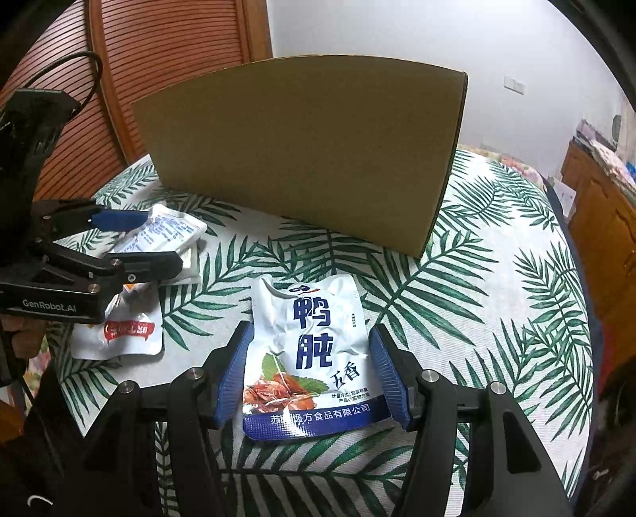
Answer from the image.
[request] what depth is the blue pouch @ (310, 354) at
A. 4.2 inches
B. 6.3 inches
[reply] A
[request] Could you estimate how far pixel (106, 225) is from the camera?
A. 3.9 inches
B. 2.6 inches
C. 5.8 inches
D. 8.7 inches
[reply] C
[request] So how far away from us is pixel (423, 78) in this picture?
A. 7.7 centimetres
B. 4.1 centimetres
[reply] A
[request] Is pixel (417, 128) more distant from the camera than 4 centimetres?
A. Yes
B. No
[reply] A
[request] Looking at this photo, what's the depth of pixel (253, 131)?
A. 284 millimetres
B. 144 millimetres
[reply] B
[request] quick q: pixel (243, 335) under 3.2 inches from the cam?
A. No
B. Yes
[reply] A
